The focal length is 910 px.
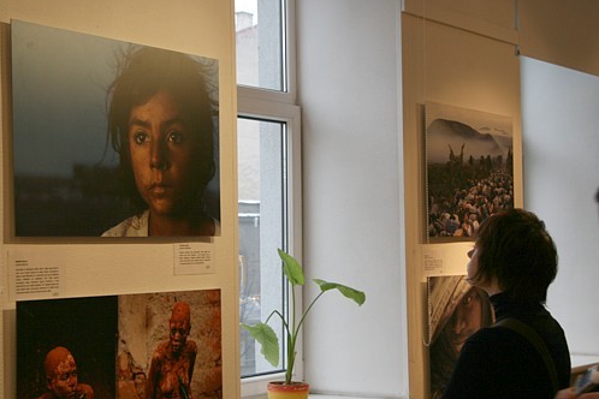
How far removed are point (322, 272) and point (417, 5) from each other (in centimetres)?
129

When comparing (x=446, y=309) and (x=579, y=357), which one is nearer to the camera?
(x=446, y=309)

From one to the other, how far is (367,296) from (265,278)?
1.54 feet

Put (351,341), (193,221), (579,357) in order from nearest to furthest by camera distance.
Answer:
1. (193,221)
2. (351,341)
3. (579,357)

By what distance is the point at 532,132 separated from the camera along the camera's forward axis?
601 centimetres

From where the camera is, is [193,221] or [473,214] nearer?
[193,221]

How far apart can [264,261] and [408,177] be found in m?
0.75

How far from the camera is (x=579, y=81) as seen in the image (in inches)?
227

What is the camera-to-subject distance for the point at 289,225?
13.9 ft

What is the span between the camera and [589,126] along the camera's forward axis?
5724 mm

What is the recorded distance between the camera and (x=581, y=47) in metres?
5.48

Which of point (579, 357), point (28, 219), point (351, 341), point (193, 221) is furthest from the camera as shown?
point (579, 357)

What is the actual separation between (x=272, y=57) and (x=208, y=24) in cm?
117

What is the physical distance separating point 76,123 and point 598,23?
3.98m

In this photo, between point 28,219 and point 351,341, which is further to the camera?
point 351,341

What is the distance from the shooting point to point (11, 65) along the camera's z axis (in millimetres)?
2529

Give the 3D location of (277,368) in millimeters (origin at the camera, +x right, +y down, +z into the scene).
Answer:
(-102, 774, 4143)

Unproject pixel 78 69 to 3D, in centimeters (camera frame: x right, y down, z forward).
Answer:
(-66, -39, 271)

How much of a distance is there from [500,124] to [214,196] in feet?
6.75

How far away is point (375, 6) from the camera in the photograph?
414cm

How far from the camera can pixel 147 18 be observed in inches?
116

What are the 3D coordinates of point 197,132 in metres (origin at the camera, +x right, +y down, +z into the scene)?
(-0.34, -0.23, 3.07)

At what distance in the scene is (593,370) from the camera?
2.02m
